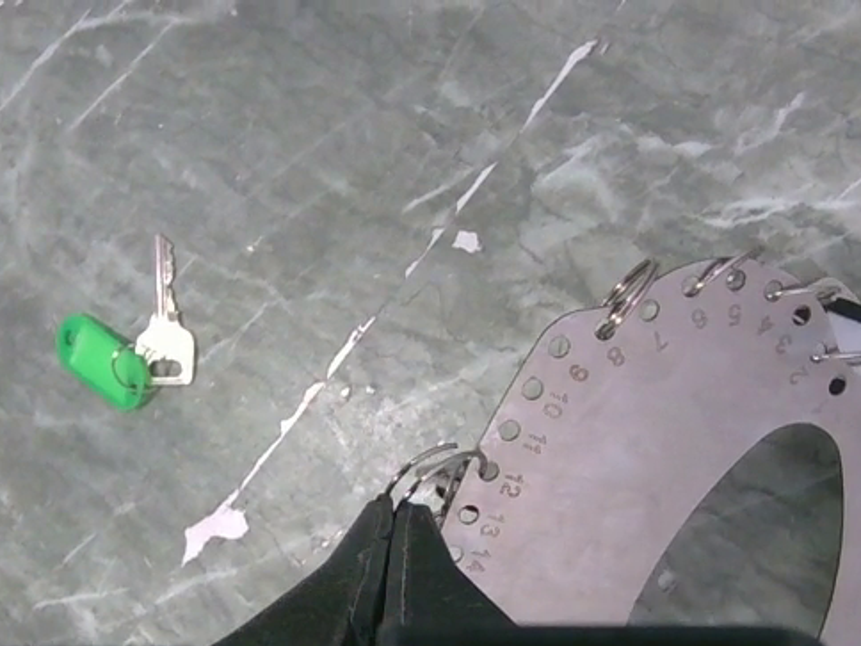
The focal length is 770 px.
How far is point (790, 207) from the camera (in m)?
0.193
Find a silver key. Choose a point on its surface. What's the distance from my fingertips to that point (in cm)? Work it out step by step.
Where the fingertips would meet: pixel (400, 520), depth: about 14.9 cm
Silver key: pixel (168, 342), depth: about 27.2 cm
Forward = object depth - fingertip depth = 27.2 - 14.9 = 12.3 cm
Right of the fingertips: about -8.7 cm
Down from the fingertips: about -4.7 cm
Total distance = sqrt(forward^2 + right^2 + down^2) = sqrt(12.3^2 + (-8.7)^2 + (-4.7)^2) = 15.8 cm
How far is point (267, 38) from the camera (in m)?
0.248
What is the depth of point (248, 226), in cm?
25.6
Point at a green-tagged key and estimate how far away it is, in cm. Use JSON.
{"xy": [98, 356], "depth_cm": 28.1}
